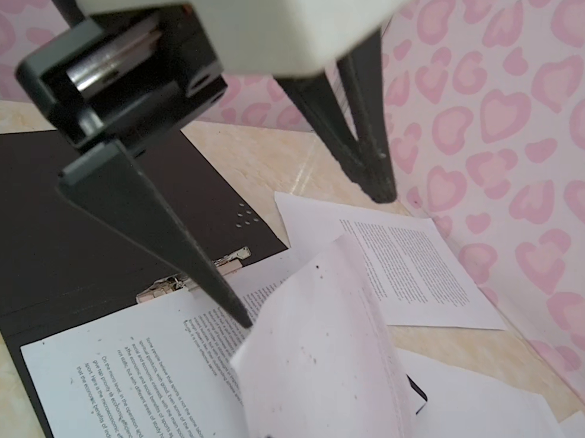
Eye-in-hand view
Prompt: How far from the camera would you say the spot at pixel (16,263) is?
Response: roughly 32.3 centimetres

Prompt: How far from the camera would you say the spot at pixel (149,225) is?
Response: roughly 11.8 centimetres

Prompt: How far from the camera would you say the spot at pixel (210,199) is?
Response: roughly 50.0 centimetres

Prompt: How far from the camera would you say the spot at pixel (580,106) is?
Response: roughly 55.4 centimetres

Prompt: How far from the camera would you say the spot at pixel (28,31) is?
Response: roughly 52.6 centimetres

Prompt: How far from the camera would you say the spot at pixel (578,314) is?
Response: roughly 54.9 centimetres

